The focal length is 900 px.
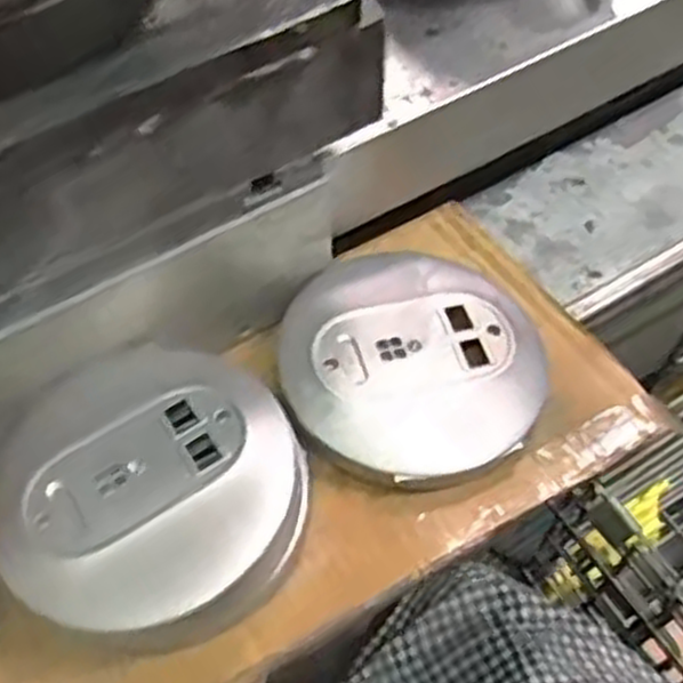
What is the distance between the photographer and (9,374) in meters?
0.412

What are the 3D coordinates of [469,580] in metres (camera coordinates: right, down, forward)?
(0.097, 0.180, 0.688)

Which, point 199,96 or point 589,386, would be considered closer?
point 199,96

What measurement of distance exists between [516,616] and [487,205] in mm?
301

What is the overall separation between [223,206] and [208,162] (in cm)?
3.0

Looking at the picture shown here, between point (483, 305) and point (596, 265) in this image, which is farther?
point (596, 265)

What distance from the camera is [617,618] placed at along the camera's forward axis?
31.33 inches

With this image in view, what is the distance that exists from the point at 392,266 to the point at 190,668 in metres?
0.225

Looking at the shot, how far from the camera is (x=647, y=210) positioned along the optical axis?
0.591 meters

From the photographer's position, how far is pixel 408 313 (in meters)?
0.470

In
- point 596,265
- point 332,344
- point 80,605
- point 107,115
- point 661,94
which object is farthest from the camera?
point 661,94

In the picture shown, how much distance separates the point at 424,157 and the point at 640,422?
280mm

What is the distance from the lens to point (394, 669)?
2.141ft

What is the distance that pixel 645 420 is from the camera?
0.470m

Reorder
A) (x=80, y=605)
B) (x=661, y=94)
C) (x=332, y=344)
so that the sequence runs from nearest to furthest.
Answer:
(x=80, y=605) → (x=332, y=344) → (x=661, y=94)

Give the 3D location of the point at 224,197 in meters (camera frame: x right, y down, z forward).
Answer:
(-0.053, -0.066, 0.408)

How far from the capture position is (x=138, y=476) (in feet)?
1.301

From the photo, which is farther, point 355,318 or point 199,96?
point 355,318

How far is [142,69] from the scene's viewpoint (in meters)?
0.338

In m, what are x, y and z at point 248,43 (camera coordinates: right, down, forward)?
(-0.036, -0.115, 0.344)

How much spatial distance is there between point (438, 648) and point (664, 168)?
1.218ft

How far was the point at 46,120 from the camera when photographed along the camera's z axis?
323 mm

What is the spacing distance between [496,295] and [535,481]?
10.5 cm
